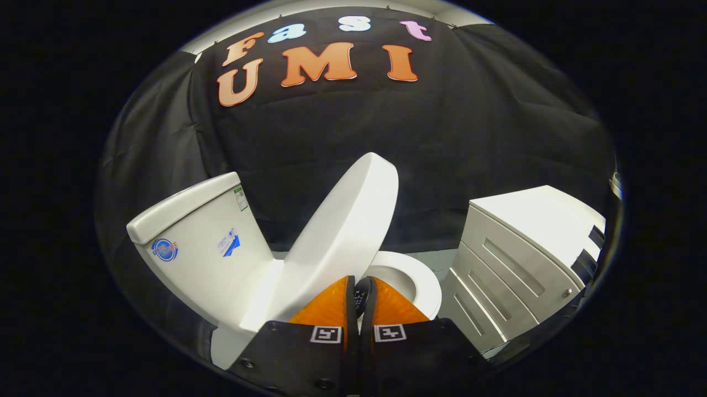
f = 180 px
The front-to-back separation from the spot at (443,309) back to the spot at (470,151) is 44 cm.
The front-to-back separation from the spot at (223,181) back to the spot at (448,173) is 66 cm.
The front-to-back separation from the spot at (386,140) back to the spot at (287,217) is 20 cm.
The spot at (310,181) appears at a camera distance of 104 cm.
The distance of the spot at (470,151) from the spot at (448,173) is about 24 cm.
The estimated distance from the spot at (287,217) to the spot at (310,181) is 35 cm.
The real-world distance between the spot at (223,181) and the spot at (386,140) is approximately 85 cm.
